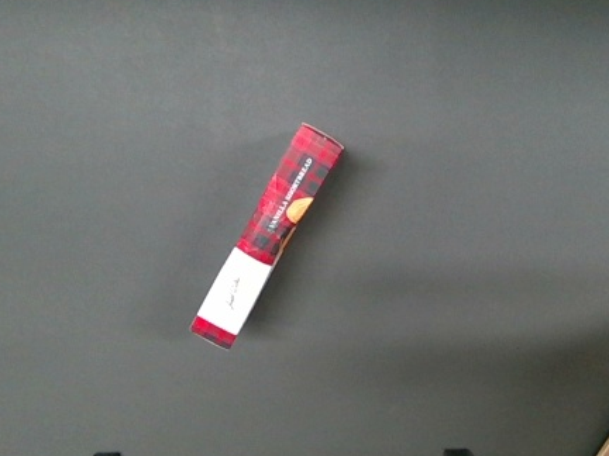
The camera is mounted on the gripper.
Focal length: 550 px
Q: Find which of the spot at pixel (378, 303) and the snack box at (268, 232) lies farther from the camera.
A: The spot at pixel (378, 303).
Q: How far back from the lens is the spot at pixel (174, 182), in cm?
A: 54.8 centimeters.
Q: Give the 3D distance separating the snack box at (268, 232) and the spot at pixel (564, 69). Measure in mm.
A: 320 millimeters.
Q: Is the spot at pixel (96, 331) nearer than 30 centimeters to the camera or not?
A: No.
